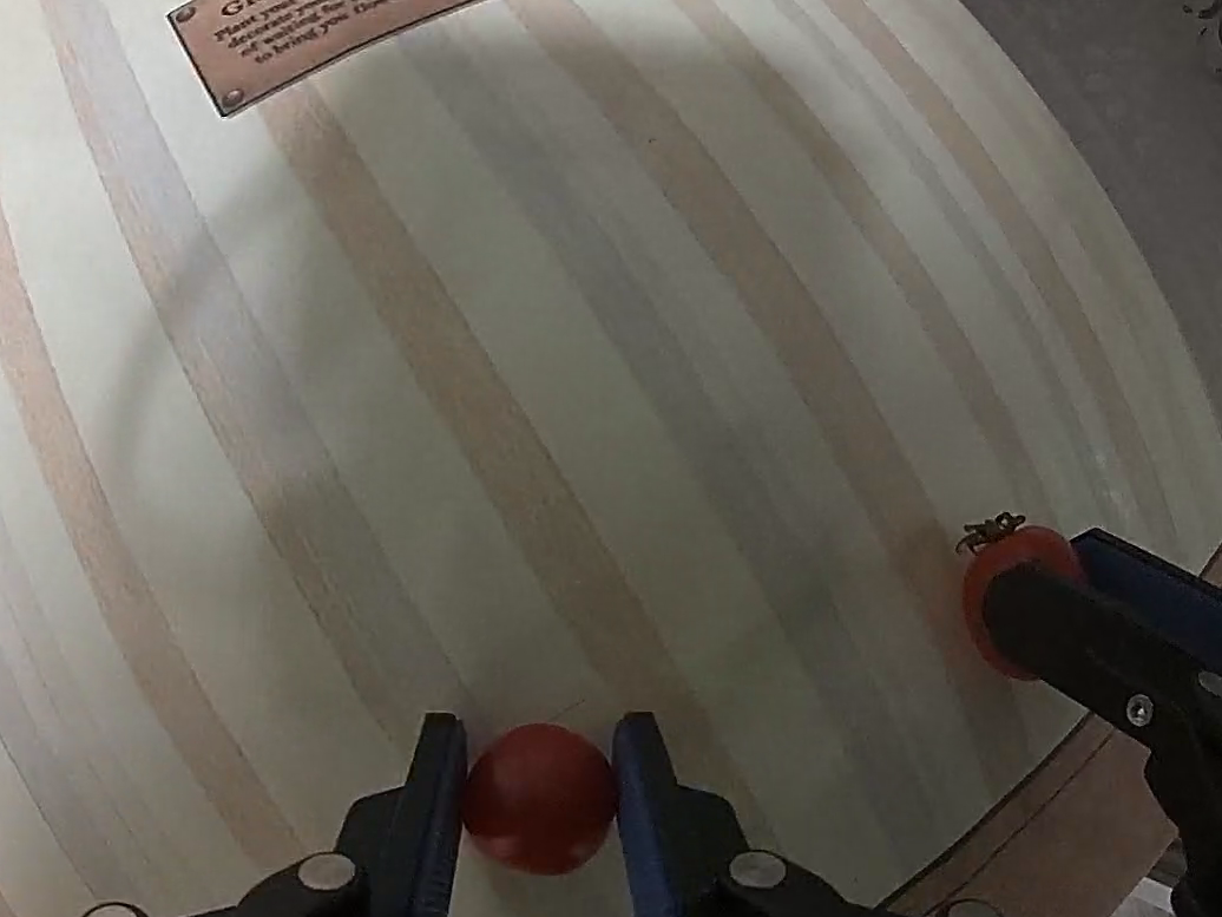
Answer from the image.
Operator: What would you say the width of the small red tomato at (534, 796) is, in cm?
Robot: 2.5
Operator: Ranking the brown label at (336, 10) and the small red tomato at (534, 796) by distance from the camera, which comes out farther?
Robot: brown label
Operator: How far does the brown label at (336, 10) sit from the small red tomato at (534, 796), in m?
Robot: 0.174
